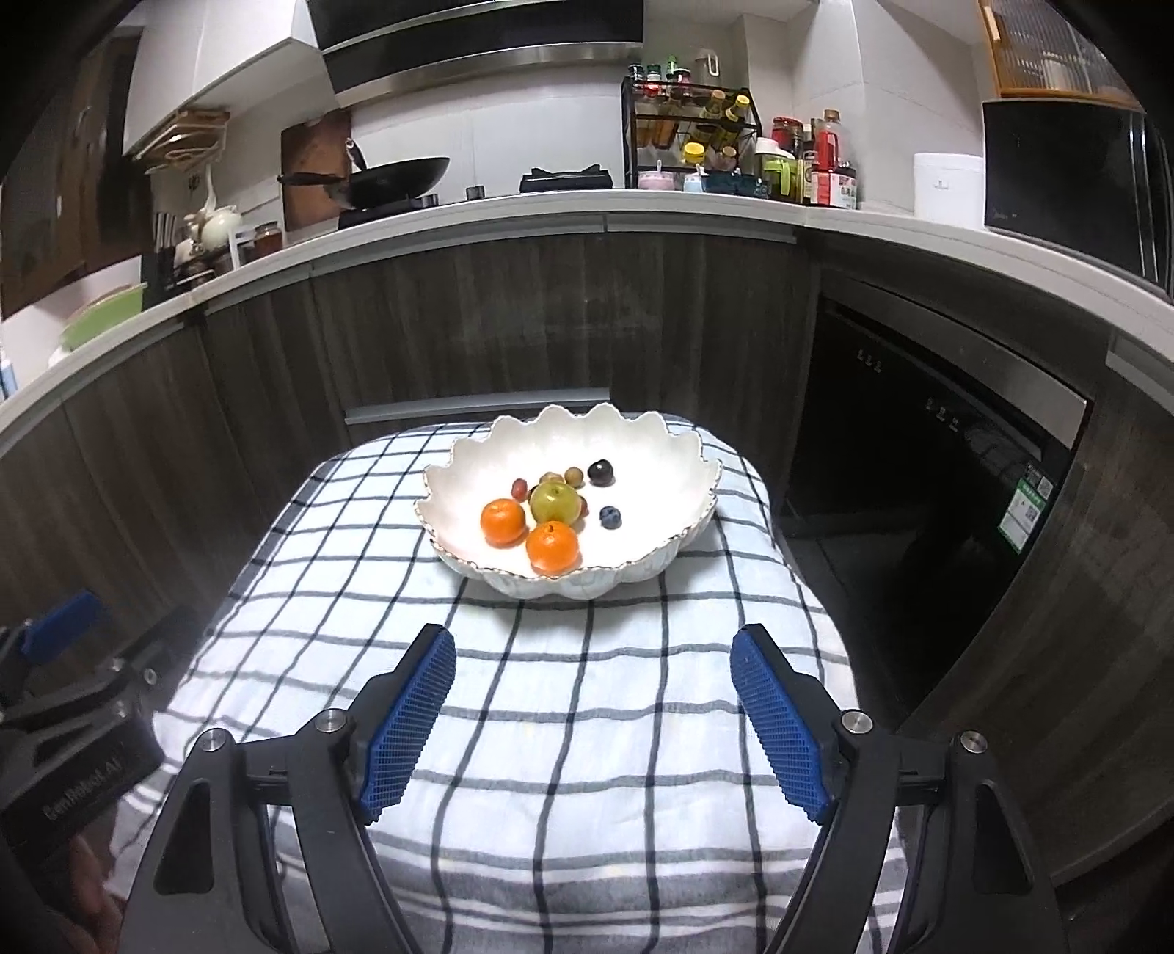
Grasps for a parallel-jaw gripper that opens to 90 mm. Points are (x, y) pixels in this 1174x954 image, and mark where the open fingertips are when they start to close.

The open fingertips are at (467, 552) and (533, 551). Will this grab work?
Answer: No

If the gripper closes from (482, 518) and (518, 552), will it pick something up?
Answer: Yes

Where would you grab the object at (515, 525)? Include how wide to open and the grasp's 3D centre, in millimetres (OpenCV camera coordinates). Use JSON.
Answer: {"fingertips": [[473, 533], [537, 532]], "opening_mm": 64, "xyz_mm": [-84, 27, 428]}

